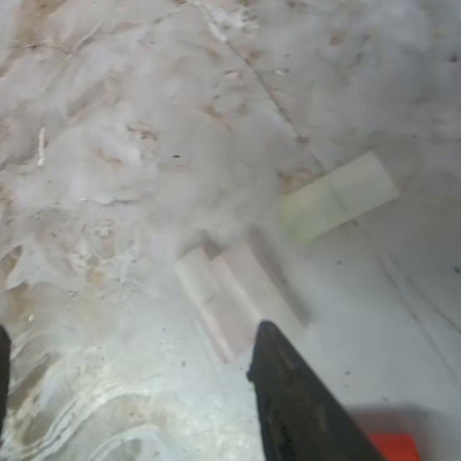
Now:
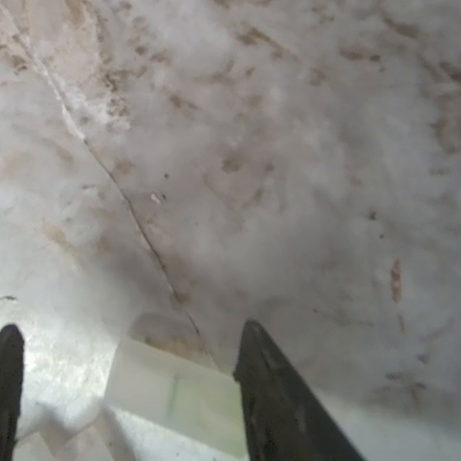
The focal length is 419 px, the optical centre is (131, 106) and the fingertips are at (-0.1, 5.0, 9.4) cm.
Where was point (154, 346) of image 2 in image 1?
[284, 177]
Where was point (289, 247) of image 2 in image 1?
[387, 91]
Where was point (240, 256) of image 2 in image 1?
[348, 104]
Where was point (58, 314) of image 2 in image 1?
[210, 164]
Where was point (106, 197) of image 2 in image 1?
[243, 77]
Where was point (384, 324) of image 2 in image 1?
out of view
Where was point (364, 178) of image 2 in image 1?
[444, 31]
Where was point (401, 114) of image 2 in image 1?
out of view
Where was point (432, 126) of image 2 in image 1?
out of view
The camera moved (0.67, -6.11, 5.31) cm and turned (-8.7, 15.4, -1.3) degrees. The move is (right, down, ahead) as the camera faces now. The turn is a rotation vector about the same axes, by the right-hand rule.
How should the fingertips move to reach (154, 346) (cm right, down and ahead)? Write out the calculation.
Same point in image 1: (284, 177)
Lens distortion: small
Without the rotation = (284, 177) rotated by (8.7, -15.4, 1.3) degrees = (163, 112)
Disparity in y = 112 − 346 = -234 px
Pixels from centre = 112 − 106 = 6 px
Depth = (focal length × move down − pixels from centre × move ahead) / disparity = (419 × (-6.11) − 6 × 5.31) / (-234) = (-2560.09 − 31.86) / (-234) = -2591.95 / (-234) = 11.1 cm
Right of the camera ≈ 0.6 cm
Down from the camera ≈ 5.9 cm
Offset = (right, down, depth) − fingertips = (0.6, 5.9, 11.1) − (-0.1, 5.0, 9.4) = (0.7, 0.9, 1.7) cm
Would the fingertips close on that exact spot? maybe
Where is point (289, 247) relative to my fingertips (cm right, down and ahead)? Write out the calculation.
Same point in image 1: (387, 91)
Lens distortion: small
Without the rotation = (387, 91) rotated by (8.7, -15.4, 1.3) degrees = (255, 36)
Disparity in y = 36 − 247 = -211 px
Pixels from centre = 36 − 106 = -70 px
Depth = (focal length × move down − pixels from centre × move ahead) / disparity = (419 × (-6.11) − (-70) × 5.31) / (-211) = (-2560.09 − (-371.7)) / (-211) = -2188.39 / (-211) = 10.4 cm
Right of the camera ≈ 3.9 cm
Down from the camera ≈ 3.3 cm
Offset = (right, down, depth) − fingertips = (3.9, 3.3, 10.4) − (-0.1, 5.0, 9.4) = (4.0, -1.7, 1.0) cm
Would the fingertips close on that exact spot? no
